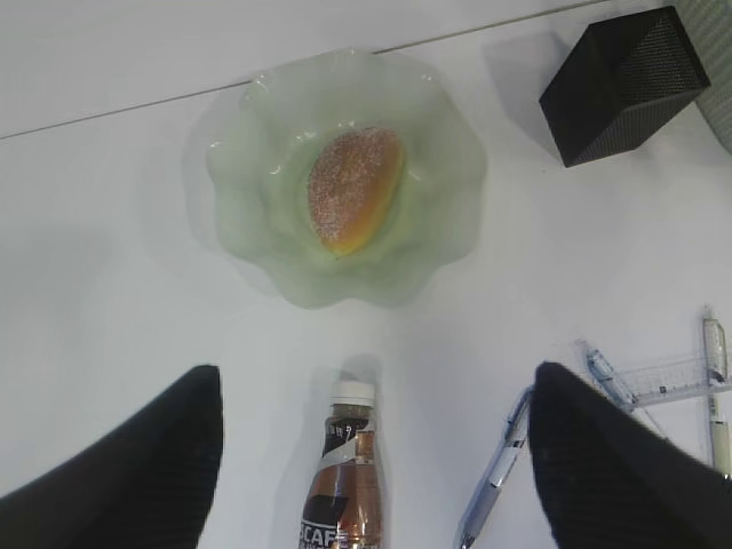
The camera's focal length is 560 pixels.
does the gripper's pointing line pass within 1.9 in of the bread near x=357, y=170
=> Yes.
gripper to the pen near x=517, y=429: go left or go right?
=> For the pen near x=517, y=429, it's right.
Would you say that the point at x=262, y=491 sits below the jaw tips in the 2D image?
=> Yes.
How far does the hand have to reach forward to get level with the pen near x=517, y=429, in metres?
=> The pen near x=517, y=429 is 0.265 m ahead.
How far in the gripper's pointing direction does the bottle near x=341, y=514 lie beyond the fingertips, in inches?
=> It's 7.5 in.
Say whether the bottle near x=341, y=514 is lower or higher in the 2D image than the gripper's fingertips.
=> The bottle near x=341, y=514 is lower in the 2D image.
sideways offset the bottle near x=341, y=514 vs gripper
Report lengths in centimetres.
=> I'd say 2.1 cm to the left.
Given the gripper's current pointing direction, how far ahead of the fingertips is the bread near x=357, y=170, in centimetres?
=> Approximately 31.7 cm.
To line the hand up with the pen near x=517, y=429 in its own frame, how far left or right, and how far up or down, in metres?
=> You'd move 0.114 m to the right and 0.214 m down.
